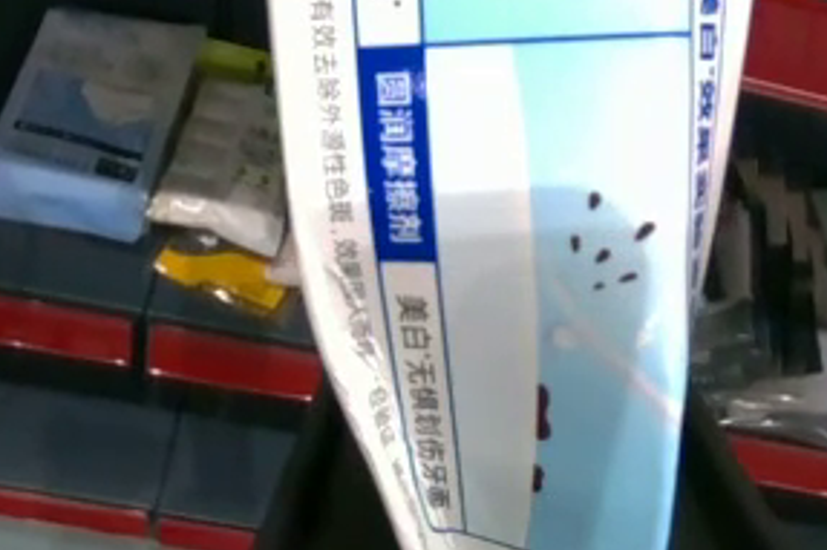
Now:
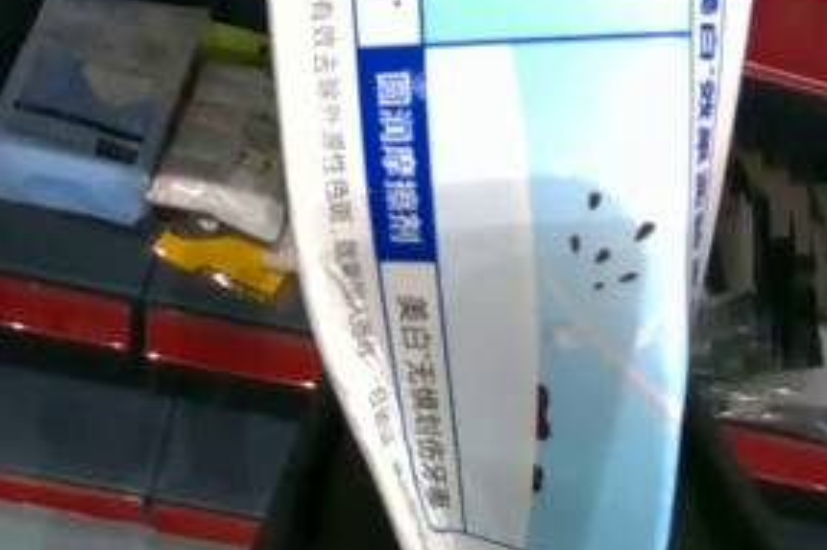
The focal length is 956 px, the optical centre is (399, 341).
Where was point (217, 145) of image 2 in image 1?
[215, 162]
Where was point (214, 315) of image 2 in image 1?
[216, 330]
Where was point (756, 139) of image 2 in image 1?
[752, 147]
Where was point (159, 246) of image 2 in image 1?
[160, 262]
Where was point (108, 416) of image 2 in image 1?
[111, 431]
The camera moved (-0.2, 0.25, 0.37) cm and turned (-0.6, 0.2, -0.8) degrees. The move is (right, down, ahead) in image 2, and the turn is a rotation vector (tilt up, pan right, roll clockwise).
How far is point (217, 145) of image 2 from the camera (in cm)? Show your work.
Same point in image 1: (215, 162)
Lens distortion: small
Without the rotation = (215, 162) rotated by (0.6, -0.2, 0.8) degrees = (214, 149)
Disparity in y = 149 − 145 = 4 px, too small to triangulate
Estimated depth ≈ 74.3 cm
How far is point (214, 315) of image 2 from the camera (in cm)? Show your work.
Same point in image 1: (216, 330)
Lens distortion: small
Without the rotation = (216, 330) rotated by (0.6, -0.2, 0.8) degrees = (213, 317)
Disparity in y = 317 − 315 = 2 px, too small to triangulate
Estimated depth ≈ 73.5 cm
